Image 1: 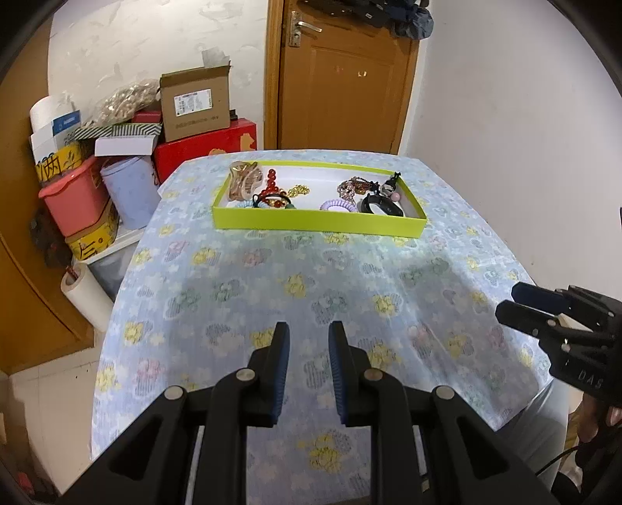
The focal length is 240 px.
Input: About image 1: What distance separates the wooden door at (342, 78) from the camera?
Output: Roughly 87.7cm.
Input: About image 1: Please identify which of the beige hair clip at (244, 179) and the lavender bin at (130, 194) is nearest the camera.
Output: The beige hair clip.
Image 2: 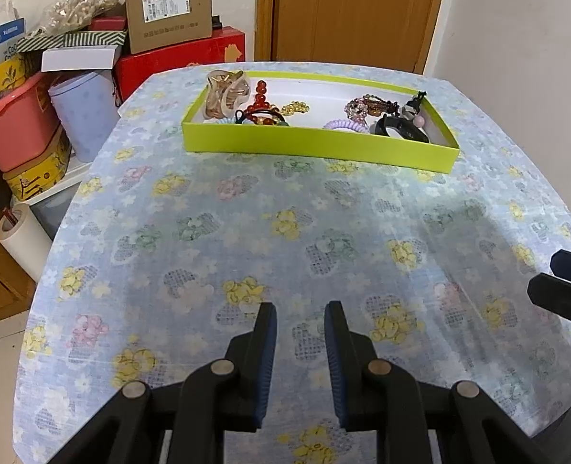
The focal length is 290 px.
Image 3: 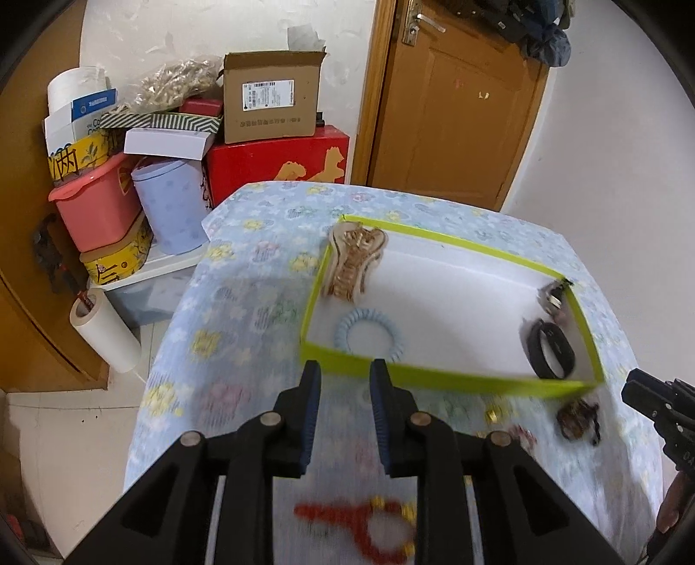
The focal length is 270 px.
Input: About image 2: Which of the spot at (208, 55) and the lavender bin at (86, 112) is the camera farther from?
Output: The spot at (208, 55).
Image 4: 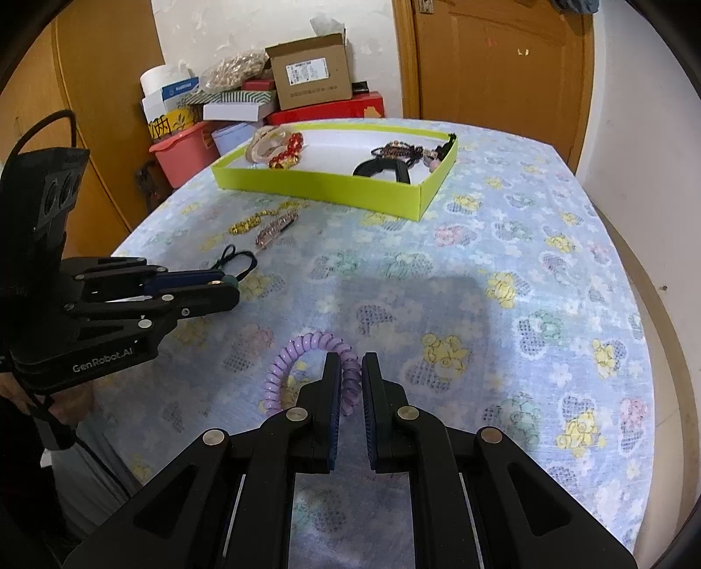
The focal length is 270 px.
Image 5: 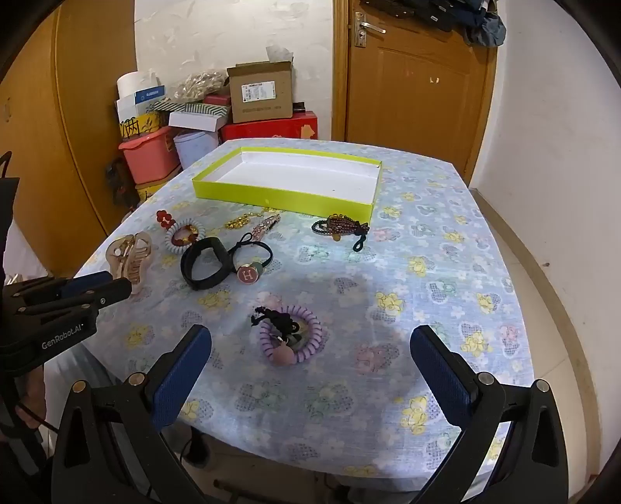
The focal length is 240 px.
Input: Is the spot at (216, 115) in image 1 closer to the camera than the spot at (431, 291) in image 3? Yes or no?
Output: No.
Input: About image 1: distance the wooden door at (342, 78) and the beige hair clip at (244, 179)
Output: Roughly 99.9cm.
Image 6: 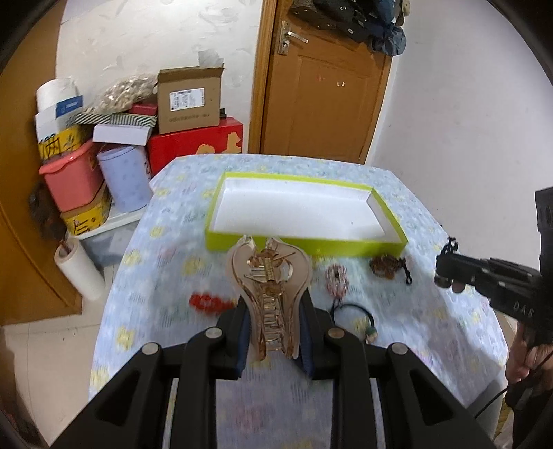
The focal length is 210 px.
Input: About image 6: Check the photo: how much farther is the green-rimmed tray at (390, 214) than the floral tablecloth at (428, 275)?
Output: Roughly 4.9cm.
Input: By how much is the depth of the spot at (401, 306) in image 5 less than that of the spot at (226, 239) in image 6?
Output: 4.1cm.
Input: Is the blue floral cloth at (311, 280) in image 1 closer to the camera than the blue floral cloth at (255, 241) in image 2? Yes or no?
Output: No.
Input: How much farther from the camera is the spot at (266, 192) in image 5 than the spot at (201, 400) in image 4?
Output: 17.5cm.
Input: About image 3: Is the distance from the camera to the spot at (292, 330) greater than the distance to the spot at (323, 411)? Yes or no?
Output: Yes.
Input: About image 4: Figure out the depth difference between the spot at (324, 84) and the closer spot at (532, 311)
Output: Roughly 53.8cm.
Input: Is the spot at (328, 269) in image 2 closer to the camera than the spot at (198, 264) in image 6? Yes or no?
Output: Yes.
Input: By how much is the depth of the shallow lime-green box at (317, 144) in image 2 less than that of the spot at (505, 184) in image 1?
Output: 60.4cm.
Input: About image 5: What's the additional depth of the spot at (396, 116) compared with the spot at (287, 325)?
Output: Roughly 76.9cm.
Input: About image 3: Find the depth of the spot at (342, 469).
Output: Roughly 13.5cm.
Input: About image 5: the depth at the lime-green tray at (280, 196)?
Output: Roughly 30.5cm.
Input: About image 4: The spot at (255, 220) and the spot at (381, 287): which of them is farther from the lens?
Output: The spot at (255, 220).
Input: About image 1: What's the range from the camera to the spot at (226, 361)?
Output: Roughly 17.6cm.
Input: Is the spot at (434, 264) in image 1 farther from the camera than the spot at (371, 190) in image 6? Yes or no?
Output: No.
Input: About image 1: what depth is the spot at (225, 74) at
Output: Roughly 58.0cm.
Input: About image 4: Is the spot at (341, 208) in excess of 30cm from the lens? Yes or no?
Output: No.
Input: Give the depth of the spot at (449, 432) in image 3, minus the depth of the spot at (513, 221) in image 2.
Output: -16.6cm.
